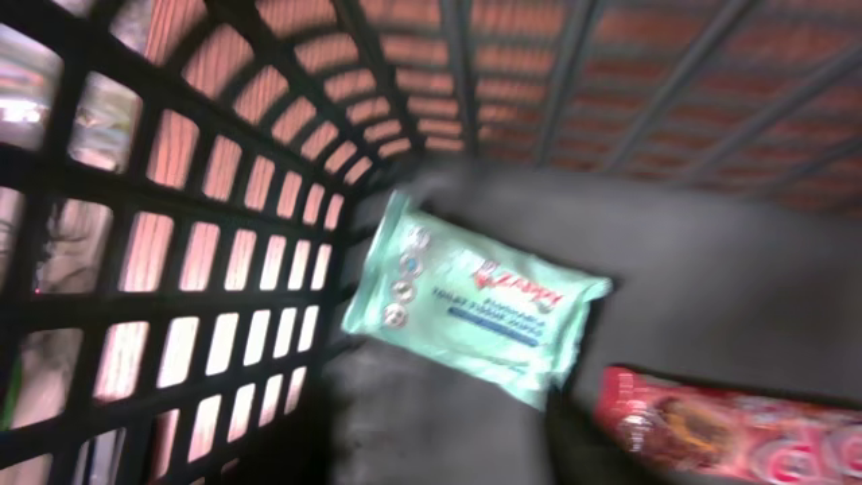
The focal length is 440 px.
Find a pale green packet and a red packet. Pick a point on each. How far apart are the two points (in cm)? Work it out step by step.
Pale green packet: at (459, 298), depth ≈ 23.8 cm
Red packet: at (725, 433), depth ≈ 21.8 cm
Difference across the image ≈ 14.8 cm
Depth difference = 23.8 − 21.8 = 2.0 cm
Distance = √(difference across the image² + depth difference²) = √(14.8² + 2.0²) = 14.9 cm
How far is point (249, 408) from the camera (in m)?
0.208
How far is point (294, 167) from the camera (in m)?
0.202
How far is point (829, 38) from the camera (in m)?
0.109
